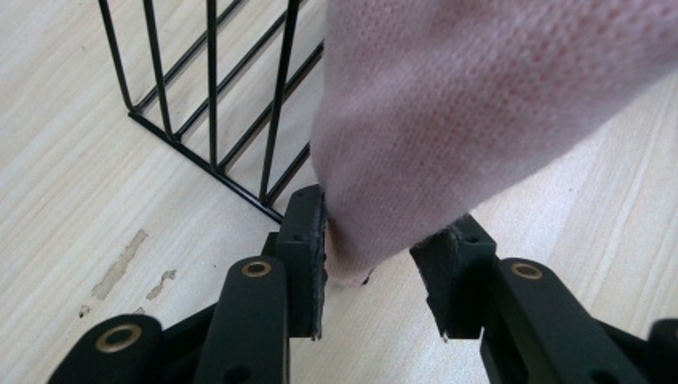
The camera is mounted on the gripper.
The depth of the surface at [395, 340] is 6.7 inches.
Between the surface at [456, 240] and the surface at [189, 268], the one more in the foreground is the surface at [456, 240].
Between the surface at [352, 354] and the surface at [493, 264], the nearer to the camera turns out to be the surface at [493, 264].
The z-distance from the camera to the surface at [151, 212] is 7.4 inches.
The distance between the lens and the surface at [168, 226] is 7.3 inches.
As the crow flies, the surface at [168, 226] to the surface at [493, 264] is 6.5 inches.
